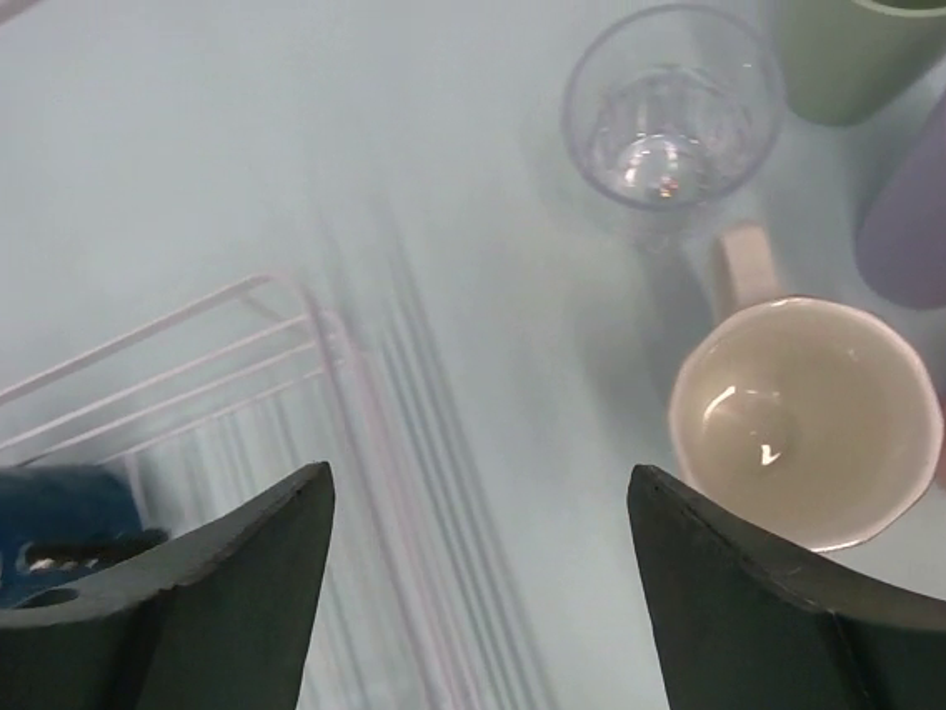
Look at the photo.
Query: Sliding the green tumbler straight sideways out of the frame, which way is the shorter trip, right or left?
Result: right
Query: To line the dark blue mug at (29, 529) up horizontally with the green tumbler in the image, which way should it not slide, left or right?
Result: left
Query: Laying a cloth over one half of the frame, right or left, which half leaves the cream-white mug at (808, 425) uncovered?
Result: left
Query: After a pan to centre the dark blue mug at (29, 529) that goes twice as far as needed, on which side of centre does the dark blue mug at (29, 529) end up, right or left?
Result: right
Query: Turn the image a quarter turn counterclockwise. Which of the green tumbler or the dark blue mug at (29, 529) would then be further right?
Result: the dark blue mug
